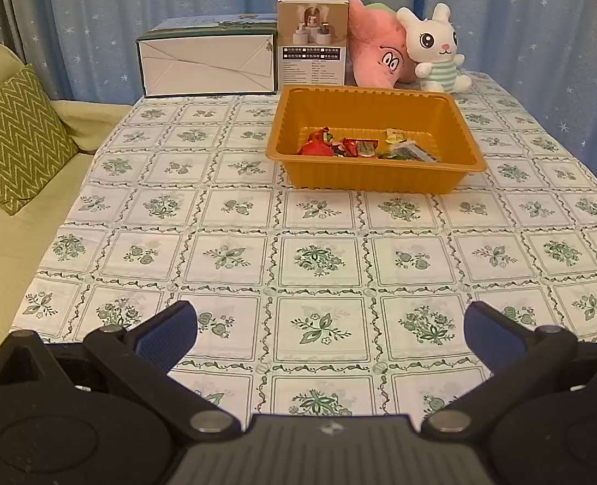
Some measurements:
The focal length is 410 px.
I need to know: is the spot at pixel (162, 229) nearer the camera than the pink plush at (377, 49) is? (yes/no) Yes.
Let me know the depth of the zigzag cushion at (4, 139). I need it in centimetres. Approximately 98.3 centimetres.
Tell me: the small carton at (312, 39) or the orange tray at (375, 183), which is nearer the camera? The orange tray.
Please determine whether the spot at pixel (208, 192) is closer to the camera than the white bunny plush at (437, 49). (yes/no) Yes.
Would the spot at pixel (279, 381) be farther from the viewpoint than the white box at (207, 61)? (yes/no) No.
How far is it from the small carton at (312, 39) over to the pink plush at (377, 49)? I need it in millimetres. Approximately 132 millimetres.
